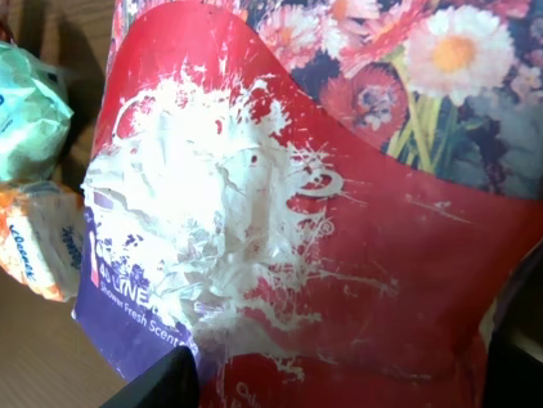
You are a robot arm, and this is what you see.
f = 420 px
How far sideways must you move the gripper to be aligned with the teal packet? 17.0 cm to the left
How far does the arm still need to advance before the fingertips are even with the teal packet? 14.0 cm
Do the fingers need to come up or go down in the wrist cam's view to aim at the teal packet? Up
